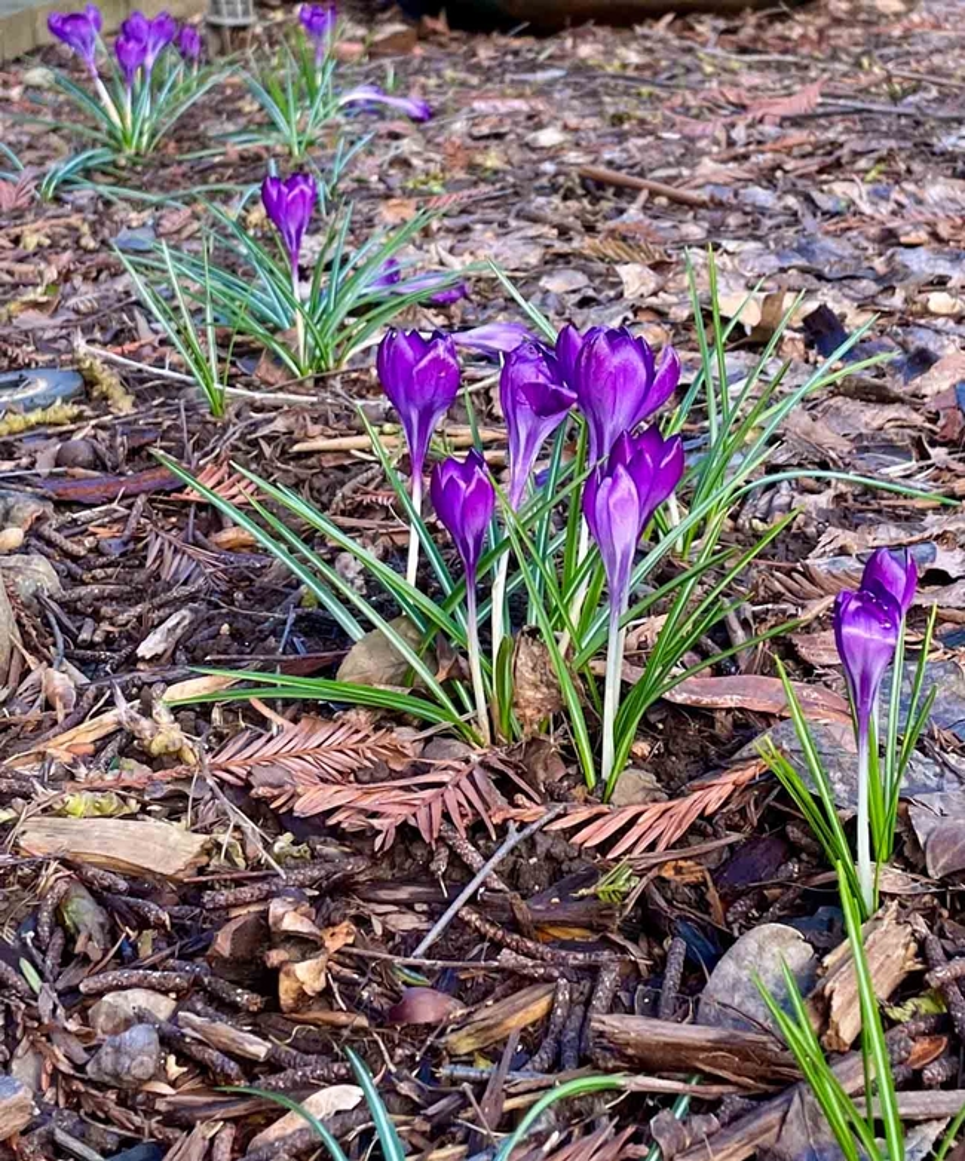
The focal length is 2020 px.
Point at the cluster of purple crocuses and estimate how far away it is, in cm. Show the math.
Position in the image: (533, 419)
Edges: (511, 352), (609, 775)
Span in the image = sqrt((609 - 511)^2 + (775 - 352)^2) = 434 px
Actual span ≈ 14.1 cm
Depth = focal length * actual span / span in the image = 2020 * 14.1 / 434 = 65.6 cm
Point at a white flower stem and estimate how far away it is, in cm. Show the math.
Position in the image: (612, 689)
Edges: (606, 796), (615, 594)
Span in the image = sqrt((615 - 606)^2 + (796 - 594)^2) = 202 px
Actual span ≈ 6.6 cm
Depth = focal length * actual span / span in the image = 2020 * 6.6 / 202 = 66.0 cm
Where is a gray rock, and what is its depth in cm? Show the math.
Position in the image: (750, 968)
Edges: (699, 1023), (802, 937)
Span in the image = sqrt((802 - 699)^2 + (1023 - 937)^2) = 134 px
Actual span ≈ 4.1 cm
Depth = focal length * actual span / span in the image = 2020 * 4.1 / 134 = 61.8 cm
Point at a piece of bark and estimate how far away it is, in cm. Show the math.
Position in the image: (695, 1050)
Edges: (593, 1031), (796, 1068)
Span in the image = sqrt((796 - 593)^2 + (1068 - 1031)^2) = 206 px
Actual span ≈ 6.0 cm
Depth = focal length * actual span / span in the image = 2020 * 6.0 / 206 = 58.8 cm
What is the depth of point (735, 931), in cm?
63.7
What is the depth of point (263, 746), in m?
0.706
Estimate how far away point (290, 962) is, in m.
0.620
